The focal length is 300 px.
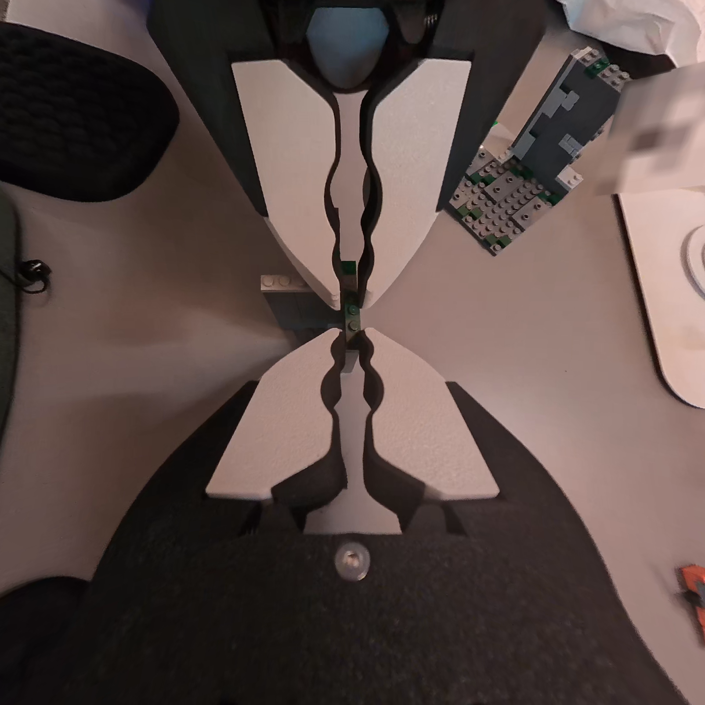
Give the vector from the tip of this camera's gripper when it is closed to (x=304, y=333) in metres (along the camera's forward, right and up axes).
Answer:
(0.065, -0.034, 0.005)

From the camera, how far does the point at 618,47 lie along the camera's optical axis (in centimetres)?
30.5

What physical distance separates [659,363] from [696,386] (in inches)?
1.08

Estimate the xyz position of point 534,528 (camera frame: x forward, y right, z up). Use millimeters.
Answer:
(57, 35, -34)

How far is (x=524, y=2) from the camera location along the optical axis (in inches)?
2.85

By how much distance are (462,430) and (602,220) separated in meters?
0.287

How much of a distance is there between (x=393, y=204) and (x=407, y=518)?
99 millimetres

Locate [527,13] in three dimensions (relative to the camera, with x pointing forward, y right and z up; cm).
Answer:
(7.4, 4.4, 8.5)

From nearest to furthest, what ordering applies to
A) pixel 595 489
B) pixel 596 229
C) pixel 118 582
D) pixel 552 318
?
pixel 118 582
pixel 595 489
pixel 552 318
pixel 596 229

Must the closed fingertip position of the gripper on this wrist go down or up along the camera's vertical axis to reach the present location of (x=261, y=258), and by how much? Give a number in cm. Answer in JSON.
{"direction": "up", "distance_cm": 6.2}

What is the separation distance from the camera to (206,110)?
0.274 ft

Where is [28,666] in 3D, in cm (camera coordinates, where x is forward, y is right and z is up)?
(14.0, -15.4, -14.9)

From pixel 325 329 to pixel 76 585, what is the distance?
0.648ft

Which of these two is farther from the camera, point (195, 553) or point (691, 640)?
point (691, 640)

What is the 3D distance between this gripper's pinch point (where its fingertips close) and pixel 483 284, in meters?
0.140

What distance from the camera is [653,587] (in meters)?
0.186

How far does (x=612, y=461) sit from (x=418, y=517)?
8.87 inches

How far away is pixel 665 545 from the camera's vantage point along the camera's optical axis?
0.193 metres

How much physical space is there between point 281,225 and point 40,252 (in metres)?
0.221

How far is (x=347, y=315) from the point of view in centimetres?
14.8

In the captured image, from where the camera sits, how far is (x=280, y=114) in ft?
0.280

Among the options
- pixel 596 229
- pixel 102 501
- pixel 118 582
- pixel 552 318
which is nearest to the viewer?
pixel 118 582

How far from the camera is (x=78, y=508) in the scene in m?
0.173

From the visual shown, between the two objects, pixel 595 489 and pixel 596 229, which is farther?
pixel 596 229

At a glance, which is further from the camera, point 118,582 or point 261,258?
point 261,258

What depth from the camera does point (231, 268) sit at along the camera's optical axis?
218 millimetres

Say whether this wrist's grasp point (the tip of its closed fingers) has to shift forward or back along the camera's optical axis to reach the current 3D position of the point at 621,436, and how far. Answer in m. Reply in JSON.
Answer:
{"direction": "forward", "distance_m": 0.065}
